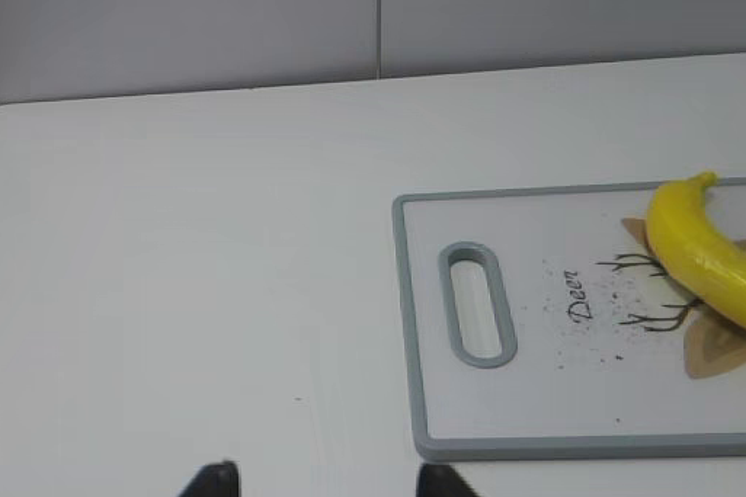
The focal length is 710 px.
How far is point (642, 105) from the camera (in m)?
0.609
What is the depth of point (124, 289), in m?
0.502
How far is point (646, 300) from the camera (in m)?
0.455
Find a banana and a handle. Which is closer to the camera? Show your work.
Banana: pixel (698, 257), depth ≈ 43.7 cm
Handle: pixel (457, 253), depth ≈ 49.8 cm
Compare the depths: 43.7 < 49.8
Answer: banana
